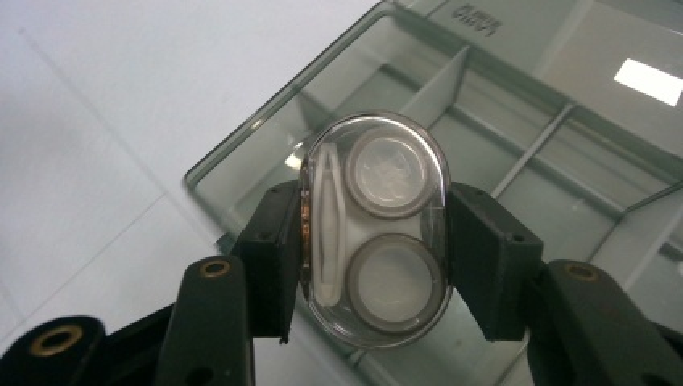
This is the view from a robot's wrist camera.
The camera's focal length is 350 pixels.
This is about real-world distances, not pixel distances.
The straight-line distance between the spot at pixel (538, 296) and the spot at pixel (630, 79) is 7.1 inches.
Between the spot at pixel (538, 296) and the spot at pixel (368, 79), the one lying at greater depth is the spot at pixel (368, 79).
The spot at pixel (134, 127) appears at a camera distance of 8.3 inches.
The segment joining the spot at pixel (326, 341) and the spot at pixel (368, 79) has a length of 5.6 inches.
